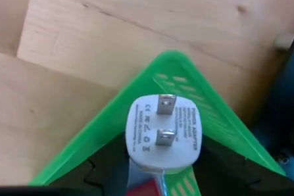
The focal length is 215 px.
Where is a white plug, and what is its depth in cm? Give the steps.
Position in the image: (162, 135)
Endpoints: (163, 95), (163, 172)
Span in pixels = 172 − 95 = 77 px
Actual span ≈ 3.0 cm
Distance = focal length × actual span / span in pixels = 215 × 3.0 / 77 = 8.4 cm
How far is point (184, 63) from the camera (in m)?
0.094
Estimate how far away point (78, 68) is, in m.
0.144
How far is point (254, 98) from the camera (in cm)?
17.5
